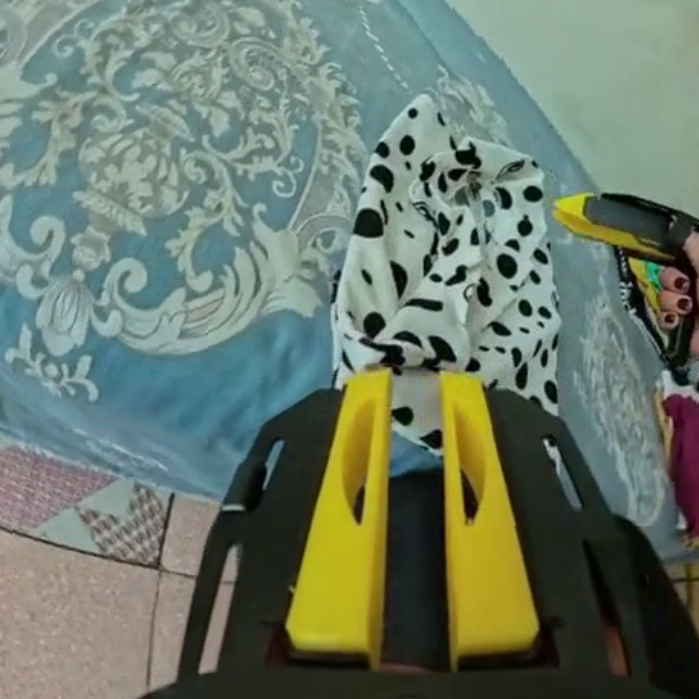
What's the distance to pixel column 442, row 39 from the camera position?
0.849 m.
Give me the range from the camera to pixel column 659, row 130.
1.158 m.
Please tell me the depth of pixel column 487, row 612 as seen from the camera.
0.060 m.
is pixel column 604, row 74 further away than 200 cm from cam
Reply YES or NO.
NO.
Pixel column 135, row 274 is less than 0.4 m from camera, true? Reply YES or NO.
YES.
